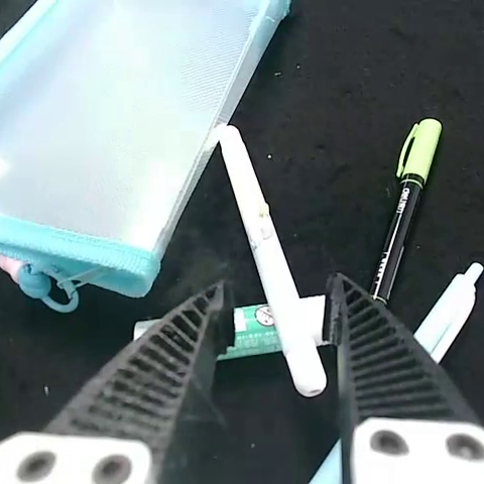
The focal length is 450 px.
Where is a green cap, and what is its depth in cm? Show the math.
Location: (426, 131)
Edges: (403, 144), (433, 153)
Apparent size = √((433 - 403)² + (153 - 144)²) = 31 px
True size ≈ 1.6 cm
Distance = focal length × true size / apparent size = 450 × 1.6 / 31 = 23.2 cm
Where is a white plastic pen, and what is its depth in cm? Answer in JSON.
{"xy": [298, 347], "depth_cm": 15.4}
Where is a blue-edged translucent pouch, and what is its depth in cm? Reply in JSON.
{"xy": [88, 113], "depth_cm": 22.2}
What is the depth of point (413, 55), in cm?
26.9
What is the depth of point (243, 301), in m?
0.193
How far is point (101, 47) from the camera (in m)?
0.240
